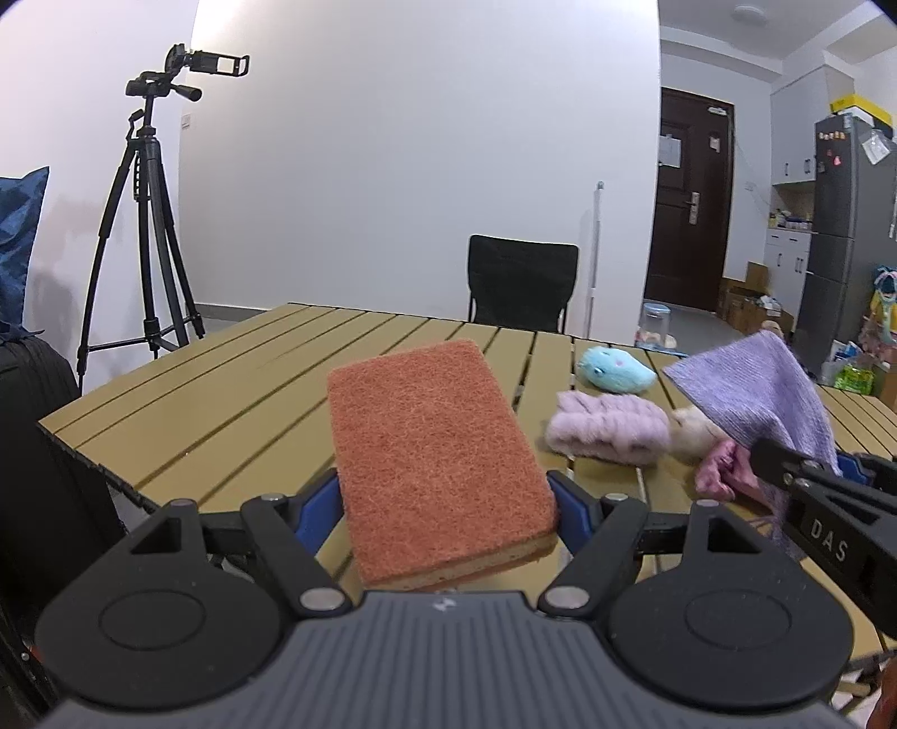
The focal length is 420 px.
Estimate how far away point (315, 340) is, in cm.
57.6
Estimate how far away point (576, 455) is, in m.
0.328
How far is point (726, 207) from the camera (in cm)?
315.2
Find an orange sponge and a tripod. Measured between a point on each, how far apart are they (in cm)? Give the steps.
Orange sponge: pixel (447, 494), depth ≈ 13.0 cm
Tripod: pixel (144, 150), depth ≈ 55.7 cm
Gap in the image plane ≈ 74.5 cm
Depth gap = 55.7 − 13.0 = 42.7 cm
Total distance = √(gap in the image plane² + depth gap²) = √(74.5² + 42.7²) = 85.9 cm
